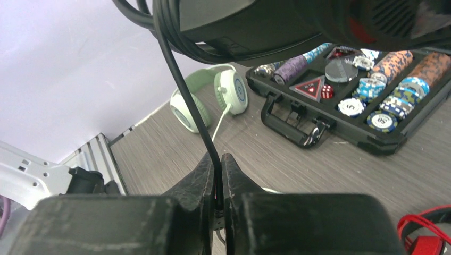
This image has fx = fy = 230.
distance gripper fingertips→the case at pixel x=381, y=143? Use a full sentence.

Measured at the fingertips, my distance to the case is 29.9 cm.

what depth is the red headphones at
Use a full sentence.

Judging by eye, the red headphones are 26.2 cm from the camera.

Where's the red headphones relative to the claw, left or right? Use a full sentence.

In the photo, the red headphones are found to the right of the gripper.

